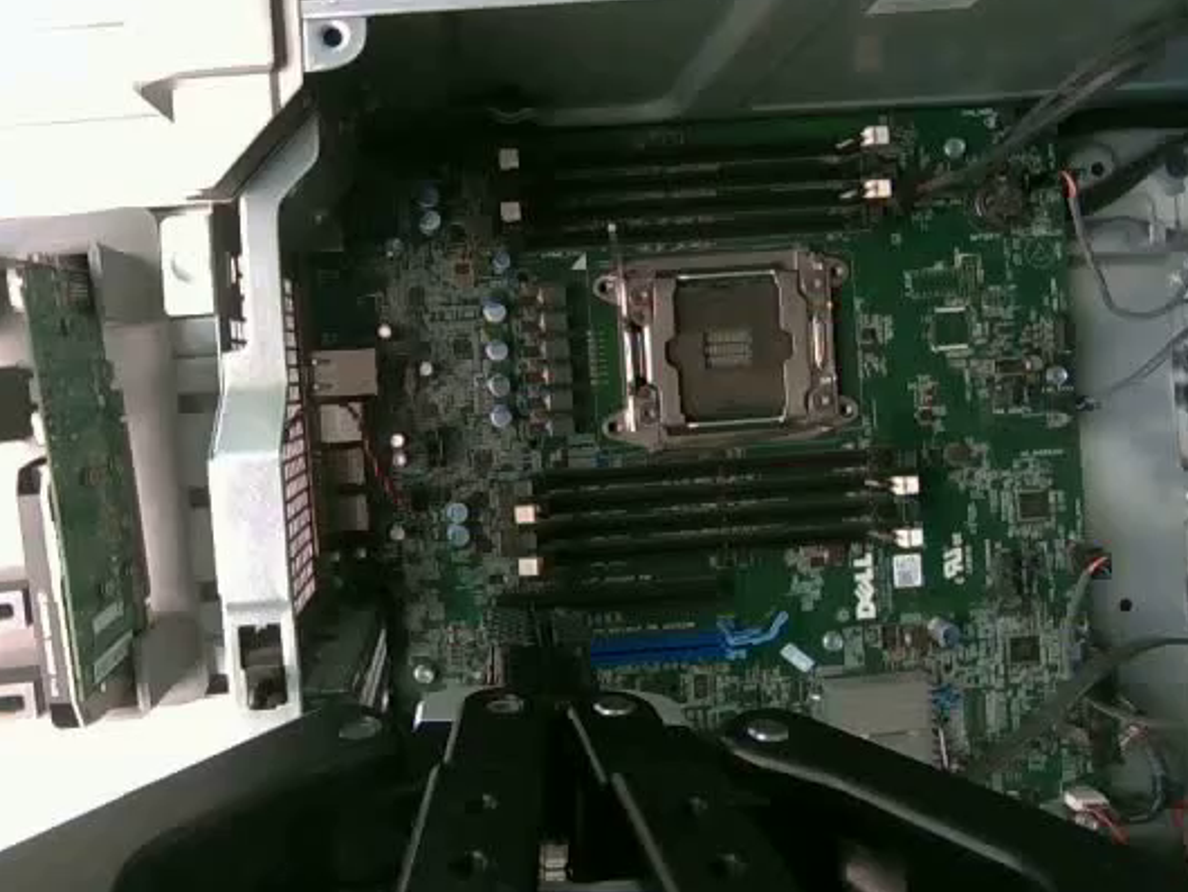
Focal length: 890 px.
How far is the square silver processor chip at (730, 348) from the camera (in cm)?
35.3
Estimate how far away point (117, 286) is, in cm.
34.2
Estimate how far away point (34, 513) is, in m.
0.288
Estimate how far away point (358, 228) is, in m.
0.353
